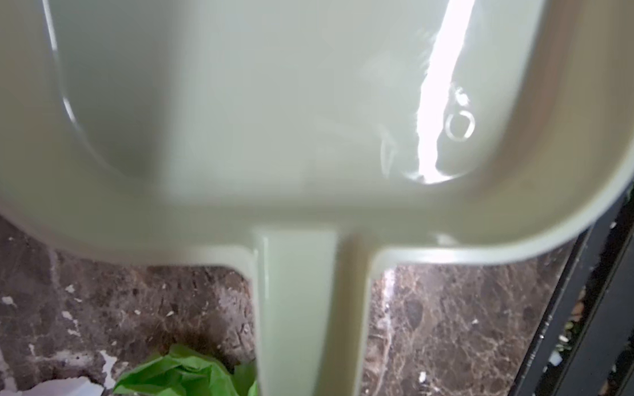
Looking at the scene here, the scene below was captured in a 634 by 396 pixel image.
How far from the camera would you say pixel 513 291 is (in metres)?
0.17

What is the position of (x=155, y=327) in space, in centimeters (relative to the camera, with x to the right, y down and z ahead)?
(-7.0, 5.2, 16.4)

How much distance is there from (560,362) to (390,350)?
0.08m

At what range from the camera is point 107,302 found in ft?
0.53

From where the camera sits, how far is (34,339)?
16.3 centimetres

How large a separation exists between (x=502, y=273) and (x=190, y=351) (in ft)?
0.44

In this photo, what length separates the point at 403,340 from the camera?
0.561ft

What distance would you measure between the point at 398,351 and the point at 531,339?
0.06 meters

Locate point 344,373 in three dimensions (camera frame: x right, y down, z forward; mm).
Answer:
(5, 32, 74)

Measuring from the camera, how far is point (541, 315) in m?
0.17

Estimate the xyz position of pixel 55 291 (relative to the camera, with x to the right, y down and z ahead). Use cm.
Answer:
(-11.0, 3.7, 15.8)

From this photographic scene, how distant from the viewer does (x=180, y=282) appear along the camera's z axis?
159 millimetres

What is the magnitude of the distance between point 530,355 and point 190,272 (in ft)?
0.51

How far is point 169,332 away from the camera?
0.17 m

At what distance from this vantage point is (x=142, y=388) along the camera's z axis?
0.488 ft

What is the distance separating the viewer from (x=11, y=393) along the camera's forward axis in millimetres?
158

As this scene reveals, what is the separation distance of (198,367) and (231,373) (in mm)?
20
